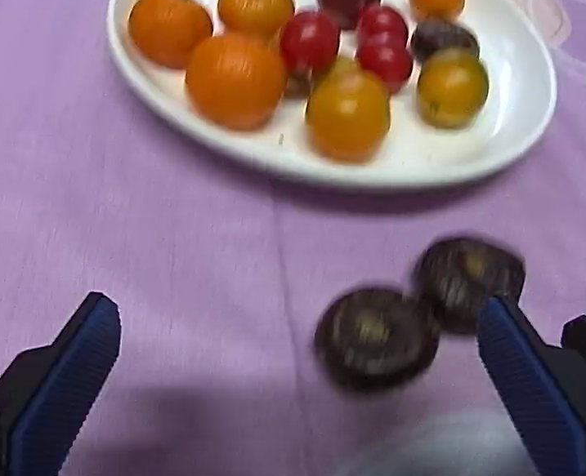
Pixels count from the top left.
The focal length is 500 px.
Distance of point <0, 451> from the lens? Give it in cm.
6.8 centimetres.
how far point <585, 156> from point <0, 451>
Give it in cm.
30.5 centimetres.
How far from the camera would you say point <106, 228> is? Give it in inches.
7.8 inches.
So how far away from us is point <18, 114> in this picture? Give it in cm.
22.4 centimetres.
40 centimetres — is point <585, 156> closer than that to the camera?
Yep.
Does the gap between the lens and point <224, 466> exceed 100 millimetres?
Yep.
